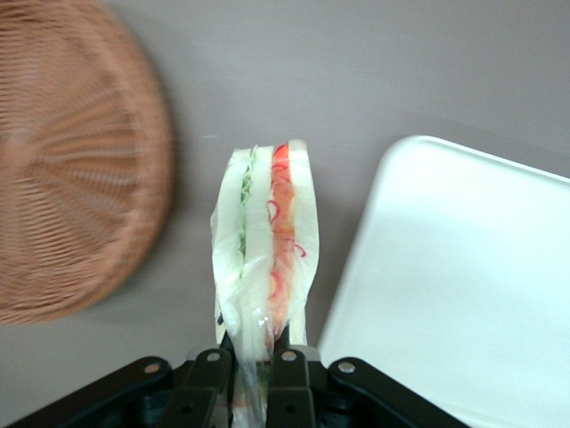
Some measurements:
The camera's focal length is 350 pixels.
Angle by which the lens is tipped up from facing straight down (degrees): 12
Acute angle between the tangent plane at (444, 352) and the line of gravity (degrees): 89
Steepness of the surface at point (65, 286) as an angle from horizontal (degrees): 64
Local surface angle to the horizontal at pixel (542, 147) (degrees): 0
